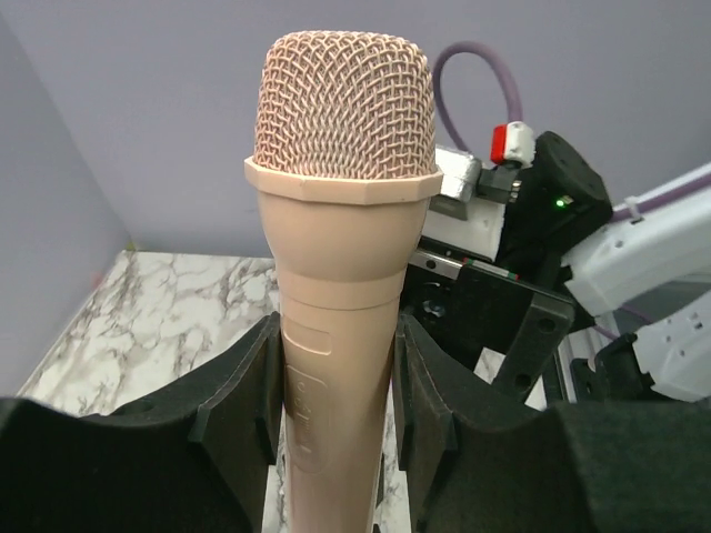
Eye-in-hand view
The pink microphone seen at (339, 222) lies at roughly 10.1 cm from the camera.
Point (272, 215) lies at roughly 10.6 cm from the camera.
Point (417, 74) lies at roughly 10.0 cm from the camera.
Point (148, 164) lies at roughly 70.2 cm from the camera.
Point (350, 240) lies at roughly 10.3 cm from the camera.
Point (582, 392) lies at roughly 55.1 cm from the camera.
